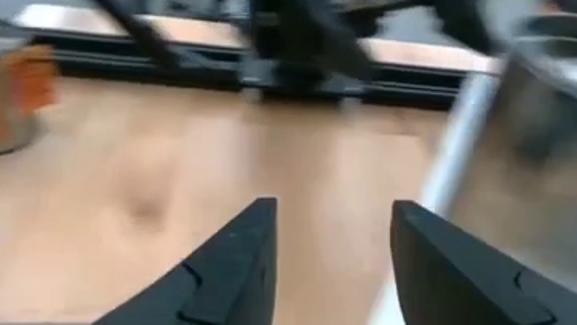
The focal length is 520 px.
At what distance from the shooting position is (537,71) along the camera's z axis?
14.2cm

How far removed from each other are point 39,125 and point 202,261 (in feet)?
1.440

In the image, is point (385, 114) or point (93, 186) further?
point (385, 114)

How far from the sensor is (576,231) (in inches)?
5.88

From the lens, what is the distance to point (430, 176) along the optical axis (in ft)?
1.561

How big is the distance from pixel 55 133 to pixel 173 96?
0.123 m

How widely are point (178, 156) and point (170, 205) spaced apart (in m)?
0.065

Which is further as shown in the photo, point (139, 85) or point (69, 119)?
point (139, 85)

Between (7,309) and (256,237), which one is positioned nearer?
(256,237)

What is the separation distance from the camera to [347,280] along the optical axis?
36.4 centimetres

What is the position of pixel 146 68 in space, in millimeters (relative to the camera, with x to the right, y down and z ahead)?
(-149, -99, 539)

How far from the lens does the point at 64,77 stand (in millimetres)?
533

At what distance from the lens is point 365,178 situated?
1.518 feet

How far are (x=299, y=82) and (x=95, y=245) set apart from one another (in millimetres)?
275

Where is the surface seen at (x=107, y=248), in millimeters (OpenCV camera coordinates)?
(-123, 58, 358)

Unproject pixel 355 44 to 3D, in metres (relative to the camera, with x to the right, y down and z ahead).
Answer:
(0.042, -0.074, 0.321)

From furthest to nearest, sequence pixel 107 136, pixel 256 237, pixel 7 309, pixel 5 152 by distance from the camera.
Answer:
pixel 107 136 → pixel 5 152 → pixel 7 309 → pixel 256 237

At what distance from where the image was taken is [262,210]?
0.099m

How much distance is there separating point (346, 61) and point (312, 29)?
0.029 meters

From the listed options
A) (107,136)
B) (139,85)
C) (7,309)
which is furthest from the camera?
(139,85)

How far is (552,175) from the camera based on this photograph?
0.479ft

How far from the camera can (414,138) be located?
0.527 meters
